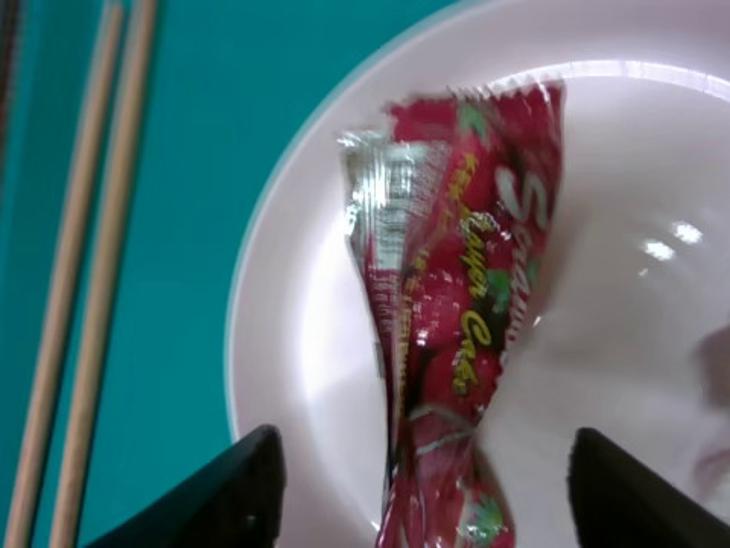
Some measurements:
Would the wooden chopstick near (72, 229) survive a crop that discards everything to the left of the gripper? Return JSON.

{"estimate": "no"}

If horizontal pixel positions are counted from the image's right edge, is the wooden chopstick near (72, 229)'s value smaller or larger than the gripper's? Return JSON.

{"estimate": "larger"}

